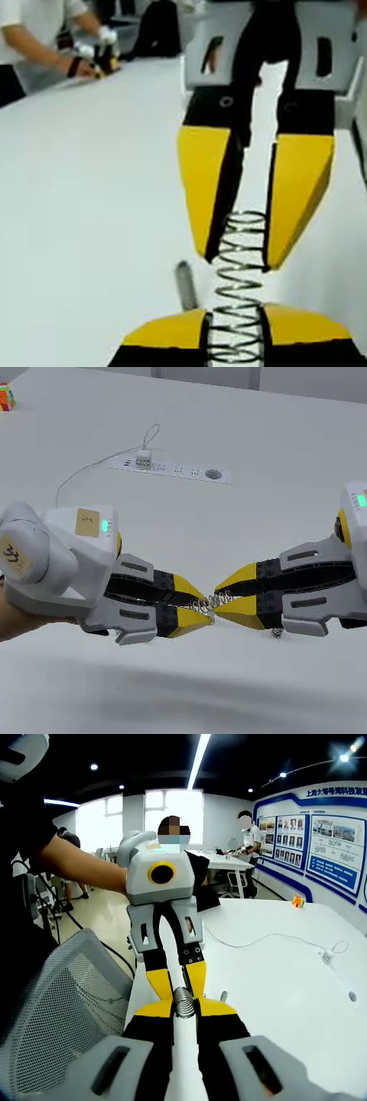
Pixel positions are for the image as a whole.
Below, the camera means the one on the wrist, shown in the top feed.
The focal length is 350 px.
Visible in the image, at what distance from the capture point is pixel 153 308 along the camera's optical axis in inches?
12.83

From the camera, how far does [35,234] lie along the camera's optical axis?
453 millimetres

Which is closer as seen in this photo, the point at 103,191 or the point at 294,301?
the point at 294,301

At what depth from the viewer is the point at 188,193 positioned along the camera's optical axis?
0.404 feet

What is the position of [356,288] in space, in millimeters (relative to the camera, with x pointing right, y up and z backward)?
(165, -107, -304)

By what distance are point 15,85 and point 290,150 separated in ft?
5.127

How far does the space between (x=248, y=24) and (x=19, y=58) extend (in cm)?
143.9

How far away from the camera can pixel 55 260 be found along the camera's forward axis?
15.93 inches

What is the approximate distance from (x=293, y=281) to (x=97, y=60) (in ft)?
4.606

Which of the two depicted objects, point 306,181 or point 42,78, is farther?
point 42,78

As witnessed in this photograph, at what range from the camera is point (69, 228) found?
0.463 m

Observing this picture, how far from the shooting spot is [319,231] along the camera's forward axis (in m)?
0.392

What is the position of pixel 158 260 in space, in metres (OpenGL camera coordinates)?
(-0.029, -0.086, -0.390)

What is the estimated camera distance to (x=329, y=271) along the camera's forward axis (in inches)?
13.08

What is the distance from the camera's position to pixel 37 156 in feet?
2.338

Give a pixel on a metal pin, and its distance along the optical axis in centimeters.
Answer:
[186,282], 29.8 centimeters

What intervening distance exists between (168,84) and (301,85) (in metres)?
1.105

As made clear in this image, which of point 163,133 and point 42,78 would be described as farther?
point 42,78
